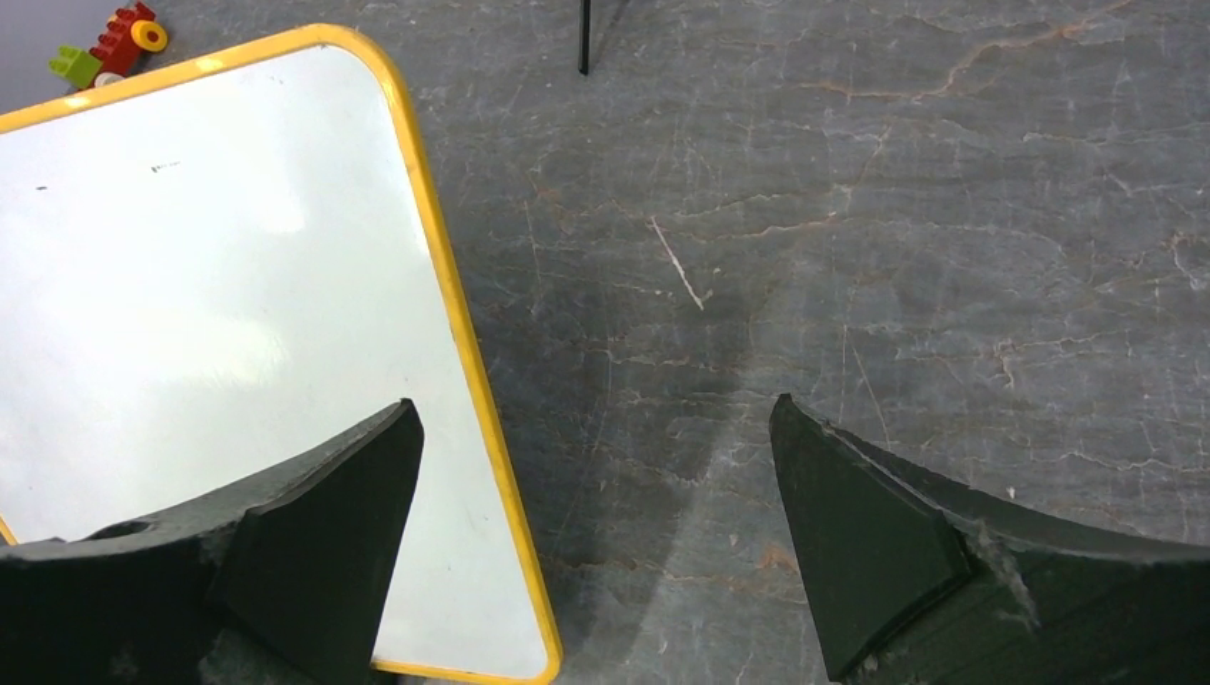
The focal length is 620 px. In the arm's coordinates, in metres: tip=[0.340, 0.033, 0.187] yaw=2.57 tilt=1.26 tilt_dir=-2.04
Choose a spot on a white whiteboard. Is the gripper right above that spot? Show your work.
White whiteboard: pixel (224, 313)
Going straight down, the gripper lands at: (707, 497)
Offset right in the image ≈ -0.166 m
Offset up in the image ≈ 0.061 m
Image right, in the arm's axes = (cos(yaw), sin(yaw)) = (cos(2.57), sin(2.57)) = (-0.841, 0.541)
Image up, in the arm's axes = (-sin(yaw), cos(yaw)) = (-0.541, -0.841)
Move = offset right · image right + offset up · image up = -0.166 · (-0.841, 0.541) + 0.061 · (-0.541, -0.841) = (0.107, -0.141) m
New position = tip + move = (0.340, 0.033) + (0.107, -0.141) = (0.447, -0.108) m
Length of the move = √(0.107² + (-0.141)²) = 0.177 m
Lined up (within 0.02 m)? 0.177 ≥ 0.02, so no
